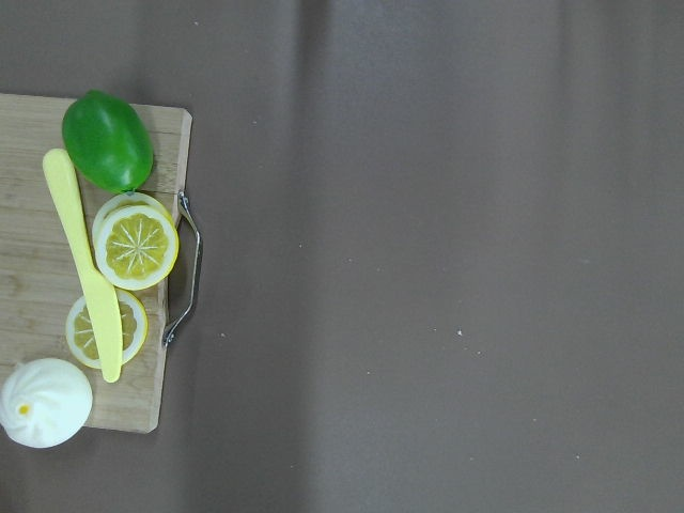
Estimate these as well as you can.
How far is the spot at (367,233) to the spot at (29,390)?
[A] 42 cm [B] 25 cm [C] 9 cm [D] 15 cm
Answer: B
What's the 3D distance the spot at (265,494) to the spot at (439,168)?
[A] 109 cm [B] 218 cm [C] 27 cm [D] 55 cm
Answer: C
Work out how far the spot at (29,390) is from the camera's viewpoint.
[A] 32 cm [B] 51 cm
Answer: A
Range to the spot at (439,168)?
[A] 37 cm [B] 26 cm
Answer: A
